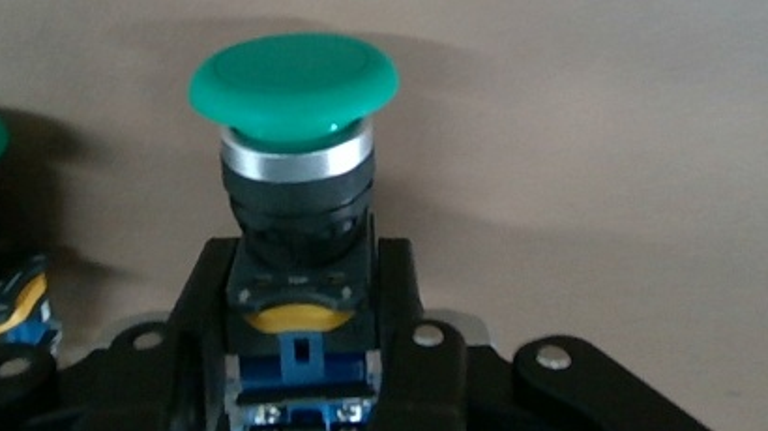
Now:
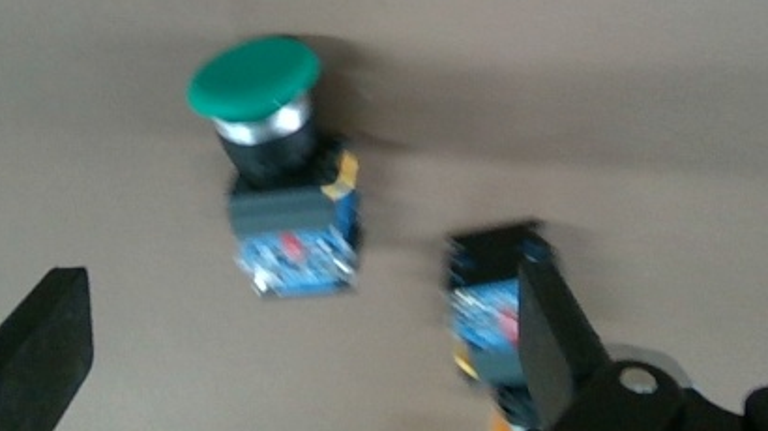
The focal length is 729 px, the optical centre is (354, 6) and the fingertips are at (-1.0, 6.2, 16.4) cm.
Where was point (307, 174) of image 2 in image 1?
out of view
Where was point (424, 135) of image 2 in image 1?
[155, 260]
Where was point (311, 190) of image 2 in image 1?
out of view
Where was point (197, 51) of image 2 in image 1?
out of view
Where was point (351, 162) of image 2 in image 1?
[38, 291]
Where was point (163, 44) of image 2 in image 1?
out of view
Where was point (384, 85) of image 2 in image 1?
[105, 187]
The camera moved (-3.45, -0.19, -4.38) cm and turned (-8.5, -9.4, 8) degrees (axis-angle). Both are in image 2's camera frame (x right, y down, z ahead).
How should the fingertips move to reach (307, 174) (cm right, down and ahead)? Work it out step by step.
Same point in image 1: out of view, so can't triangulate
Depth ~ 21.9 cm
Right of the camera = (x - centre x) * depth / focal length = (307 - 354) * 21.9 / 729 = -1.4 cm
Down from the camera = (y - centre y) * depth / focal length = (174 - 6) * 21.9 / 729 = 5.0 cm
From the fingertips = (right, down, depth) - fingertips = (-1.4, 5.0, 21.9) - (-1.0, 6.2, 16.4) = (-0.4, -1.2, 5.5) cm
Between the fingers? no
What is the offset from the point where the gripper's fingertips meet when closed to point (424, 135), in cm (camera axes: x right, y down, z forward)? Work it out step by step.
Same point in image 1: (155, 260)
Lens distortion: small
With the camera's turn undone = (155, 260) rotated by (8.5, 9.4, -8) degrees = (311, 154)
Parallax in x = 311 - 424 = -113 px
Pixels from centre = 311 - 354 = -43 px
Depth = (focal length * move right - pixels from centre * move ahead) / parallax = (729 * (-3.45) - (-43) * (-4.38)) / (-113) = (-2515.05 - 188.34) / (-113) = -2703.39 / (-113) = 23.9 cm
Right of the camera = (x - centre x) * depth / focal length = (424 - 354) * 23.9 / 729 = 2.3 cm
Down from the camera = (y - centre y) * depth / focal length = (135 - 6) * 23.9 / 729 = 4.2 cm
From the fingertips = (right, down, depth) - fingertips = (2.3, 4.2, 23.9) - (-1.0, 6.2, 16.4) = (3.3, -2.0, 7.5) cm
Between the fingers? no
